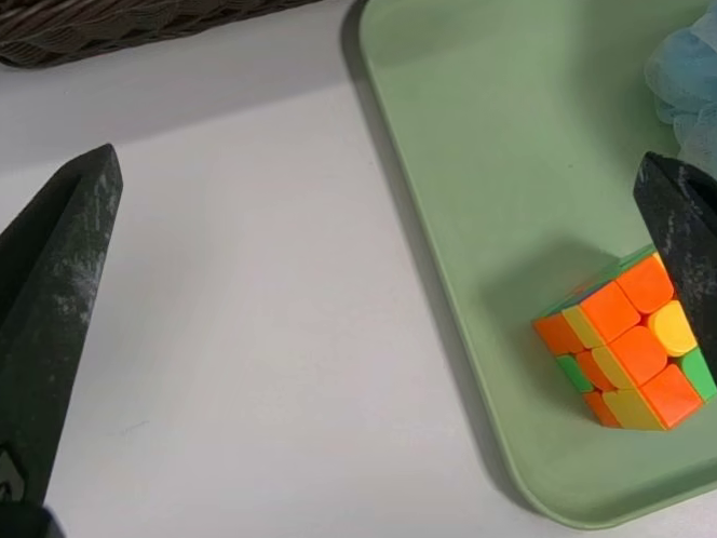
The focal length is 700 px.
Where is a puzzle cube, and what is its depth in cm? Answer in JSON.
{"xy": [618, 334], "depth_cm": 26.0}
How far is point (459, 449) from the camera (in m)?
0.300
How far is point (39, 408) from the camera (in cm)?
8.7
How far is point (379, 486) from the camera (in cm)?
29.5
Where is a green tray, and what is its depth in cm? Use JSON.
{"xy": [512, 37], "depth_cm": 35.9}
